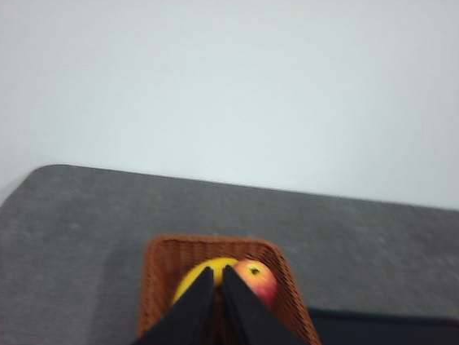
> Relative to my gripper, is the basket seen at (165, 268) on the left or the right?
left
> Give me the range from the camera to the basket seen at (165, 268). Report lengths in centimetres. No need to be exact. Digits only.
52
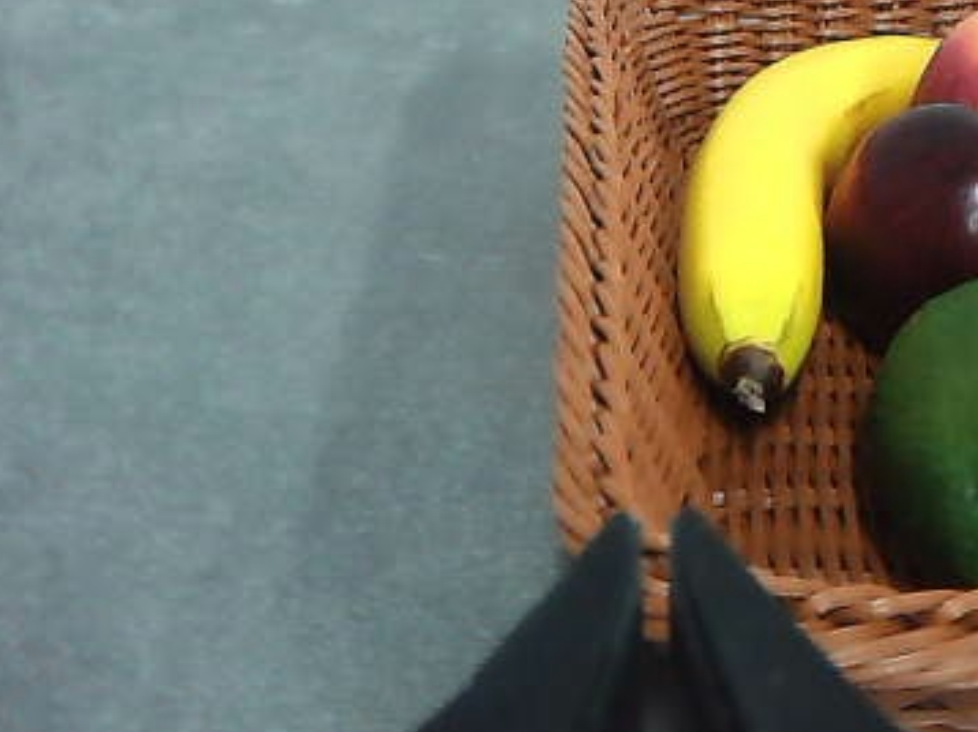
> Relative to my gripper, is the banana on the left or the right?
right
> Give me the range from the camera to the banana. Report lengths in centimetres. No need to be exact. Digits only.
31
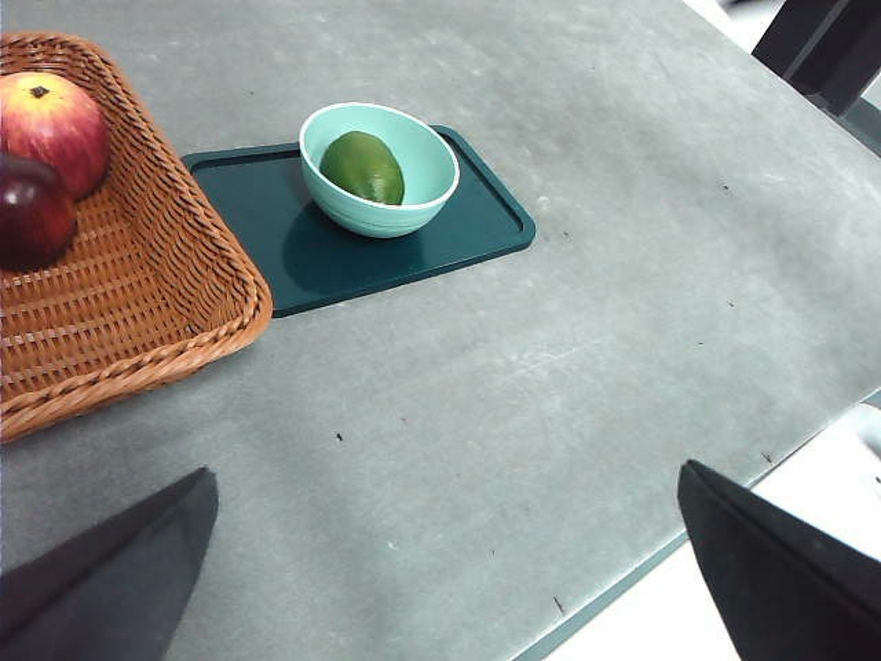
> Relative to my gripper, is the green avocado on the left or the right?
left
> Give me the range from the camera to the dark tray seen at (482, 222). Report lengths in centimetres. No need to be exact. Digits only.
54
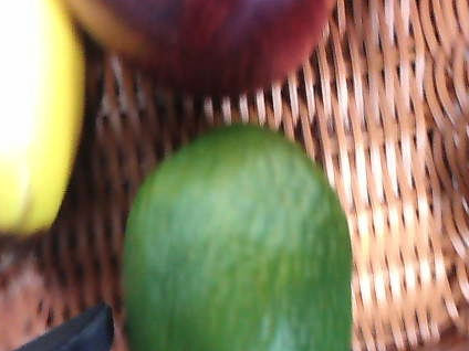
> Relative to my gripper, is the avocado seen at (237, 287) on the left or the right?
left
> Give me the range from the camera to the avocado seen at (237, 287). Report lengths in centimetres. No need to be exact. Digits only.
11
